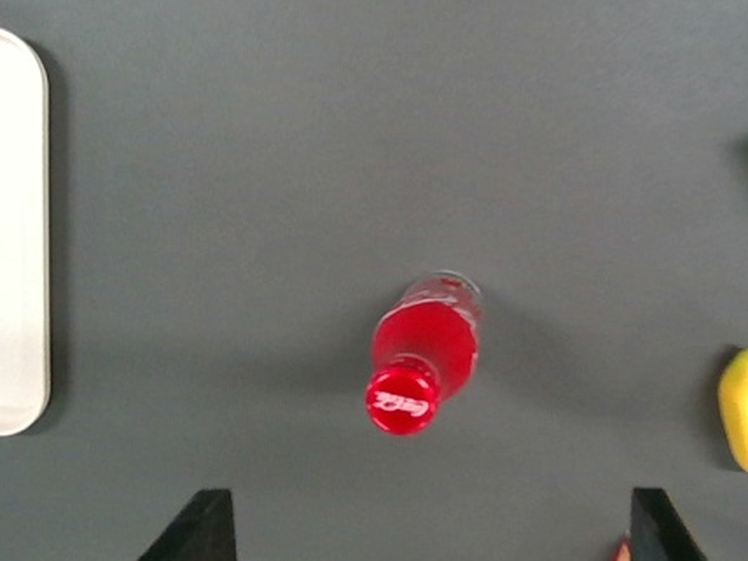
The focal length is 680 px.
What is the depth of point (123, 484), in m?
0.462
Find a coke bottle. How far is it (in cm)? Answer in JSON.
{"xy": [427, 339], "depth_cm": 31.2}
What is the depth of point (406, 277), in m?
0.442
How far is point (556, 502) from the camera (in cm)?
45.7
